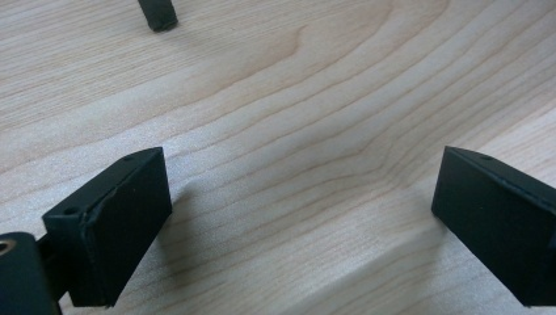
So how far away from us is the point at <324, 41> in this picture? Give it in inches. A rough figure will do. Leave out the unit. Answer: 7
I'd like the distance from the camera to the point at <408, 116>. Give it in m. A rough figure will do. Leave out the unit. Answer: 0.15
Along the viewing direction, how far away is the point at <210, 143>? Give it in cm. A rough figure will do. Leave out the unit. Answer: 15
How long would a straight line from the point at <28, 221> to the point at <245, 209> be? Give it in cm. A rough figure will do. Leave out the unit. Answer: 10
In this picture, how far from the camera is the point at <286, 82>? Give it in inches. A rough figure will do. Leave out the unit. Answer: 6
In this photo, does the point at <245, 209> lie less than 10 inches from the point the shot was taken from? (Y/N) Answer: Y
